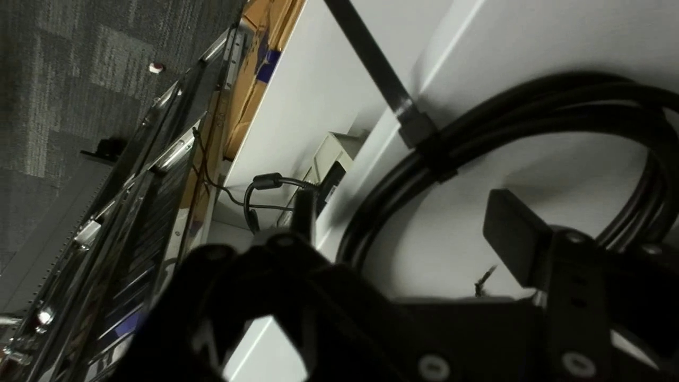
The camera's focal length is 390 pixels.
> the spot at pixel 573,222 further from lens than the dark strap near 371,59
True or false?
true
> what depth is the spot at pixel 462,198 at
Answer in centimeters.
17.0 centimeters
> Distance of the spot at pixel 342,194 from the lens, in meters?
0.172 meters
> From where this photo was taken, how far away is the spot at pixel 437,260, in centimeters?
19.1 centimeters
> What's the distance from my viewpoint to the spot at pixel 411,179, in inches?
5.9 inches
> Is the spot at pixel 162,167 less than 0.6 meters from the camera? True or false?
false
